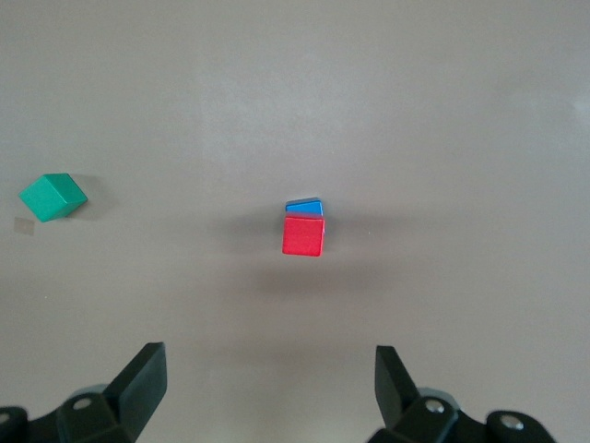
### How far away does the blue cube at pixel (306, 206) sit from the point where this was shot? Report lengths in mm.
It's roughly 492 millimeters from the lens.

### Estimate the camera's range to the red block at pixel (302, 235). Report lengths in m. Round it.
0.45 meters.

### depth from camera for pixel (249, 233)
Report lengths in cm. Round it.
Its depth is about 55 centimeters.

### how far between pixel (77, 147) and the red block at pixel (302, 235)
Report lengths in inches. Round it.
About 14 inches, straight-line.

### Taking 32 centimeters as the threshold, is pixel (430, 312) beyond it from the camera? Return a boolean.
true

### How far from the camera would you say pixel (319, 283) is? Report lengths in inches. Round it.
Roughly 22 inches from the viewpoint.

